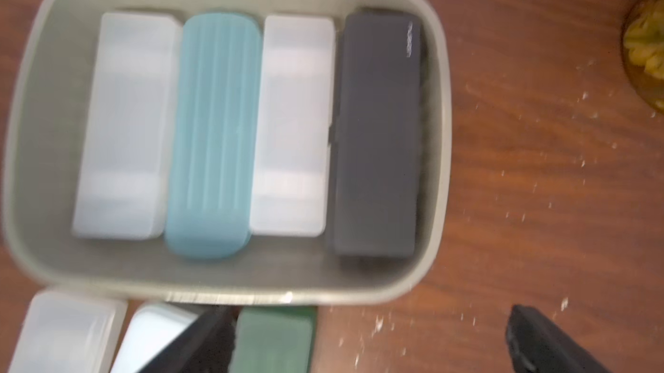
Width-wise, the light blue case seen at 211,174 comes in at 7.7 cm.
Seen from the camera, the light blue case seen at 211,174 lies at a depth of 30.0 cm.
